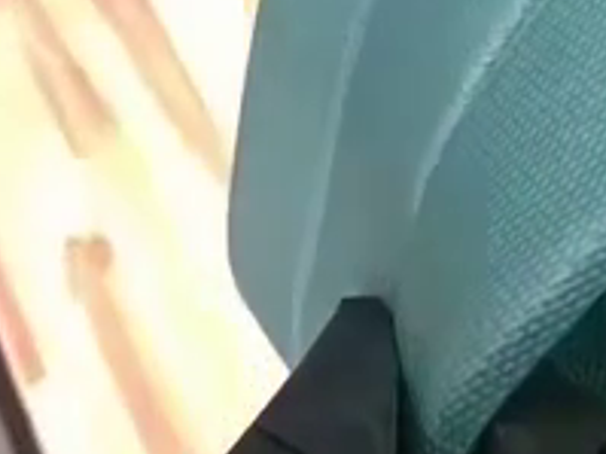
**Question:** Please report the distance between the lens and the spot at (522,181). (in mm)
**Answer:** 84

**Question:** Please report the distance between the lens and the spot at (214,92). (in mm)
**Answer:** 507

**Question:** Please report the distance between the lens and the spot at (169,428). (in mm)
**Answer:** 505

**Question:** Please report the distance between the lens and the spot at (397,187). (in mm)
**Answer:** 103

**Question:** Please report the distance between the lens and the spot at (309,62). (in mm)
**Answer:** 126

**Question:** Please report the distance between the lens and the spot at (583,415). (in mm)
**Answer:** 78

